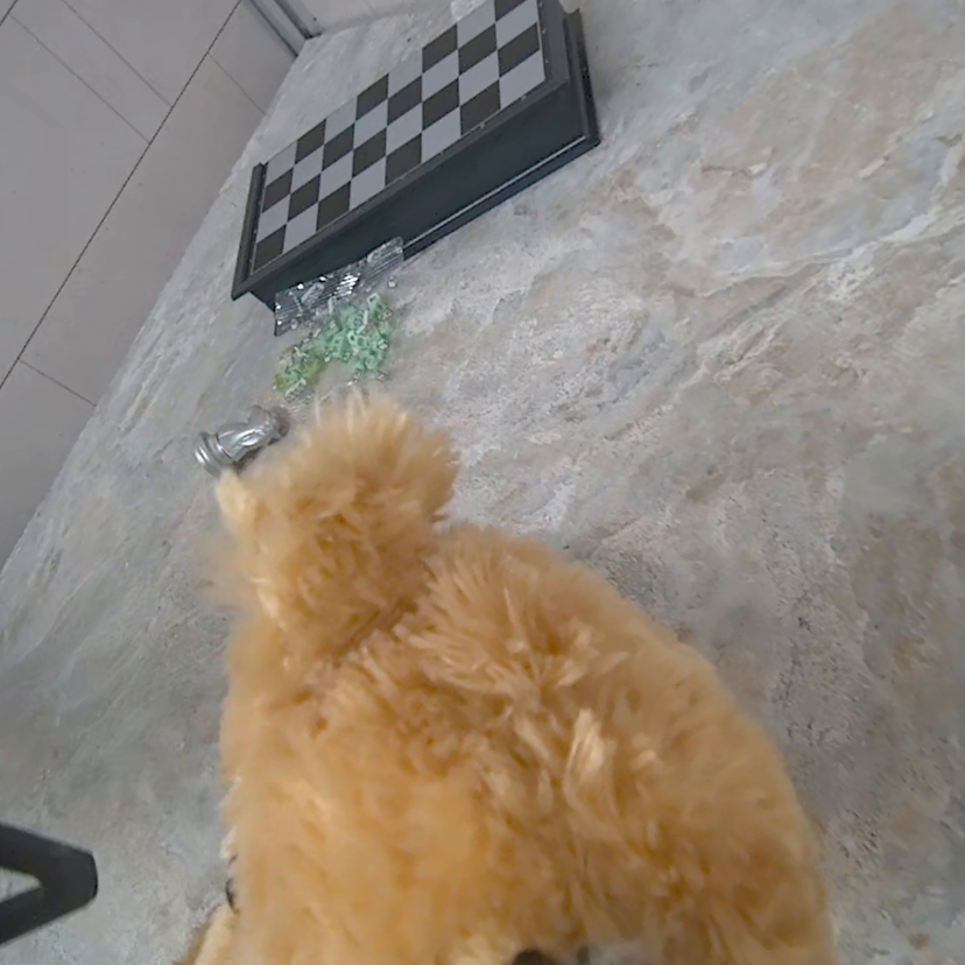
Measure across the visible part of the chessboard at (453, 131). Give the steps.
Real size ~ 25.6 cm
Endpoints: (233, 284), (582, 42)
Size in pixels = sqrt((582 - 233)**2 + (284 - 42)**2) = 425 px
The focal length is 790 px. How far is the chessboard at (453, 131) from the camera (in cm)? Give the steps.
Distance = focal length * real size / size in pixels = 790 * 25.6 / 425 = 47.6 cm
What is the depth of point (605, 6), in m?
0.487
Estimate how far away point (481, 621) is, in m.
0.114
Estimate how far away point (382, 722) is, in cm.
10.7
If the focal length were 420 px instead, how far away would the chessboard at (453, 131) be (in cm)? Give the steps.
Distance = focal length * real size / size in pixels = 420 * 25.6 / 425 = 25.3 cm
